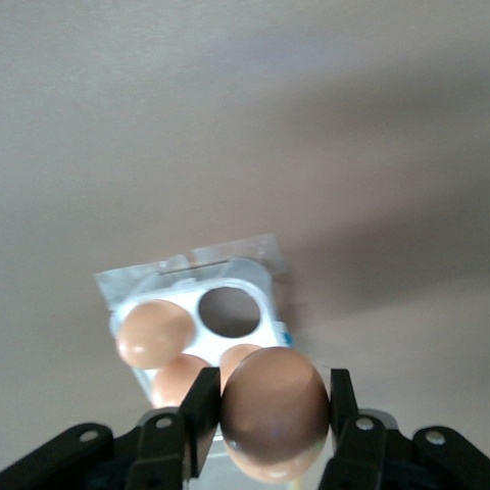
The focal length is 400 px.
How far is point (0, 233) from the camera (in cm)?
26.0
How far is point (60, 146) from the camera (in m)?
0.235
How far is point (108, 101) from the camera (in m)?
0.223
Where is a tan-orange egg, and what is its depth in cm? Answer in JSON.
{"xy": [158, 329], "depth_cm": 22.8}
